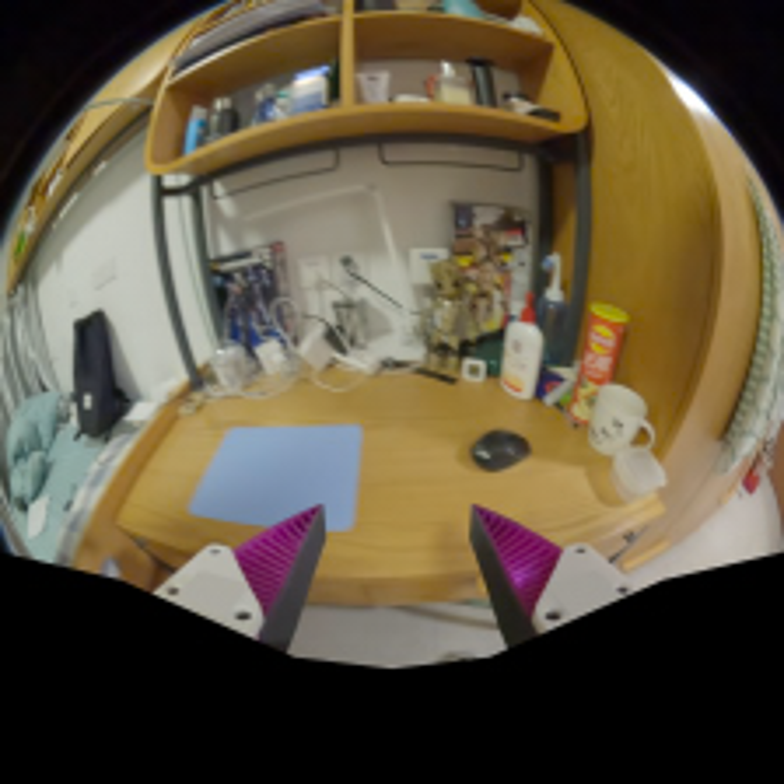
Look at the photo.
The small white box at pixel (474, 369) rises 37 mm from the tabletop.
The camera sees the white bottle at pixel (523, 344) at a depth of 508 mm.
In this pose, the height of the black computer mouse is 31 mm.
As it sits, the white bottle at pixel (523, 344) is 147 mm tall.
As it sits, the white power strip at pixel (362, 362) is 43 mm tall.
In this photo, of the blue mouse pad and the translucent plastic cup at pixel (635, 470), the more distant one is the blue mouse pad.
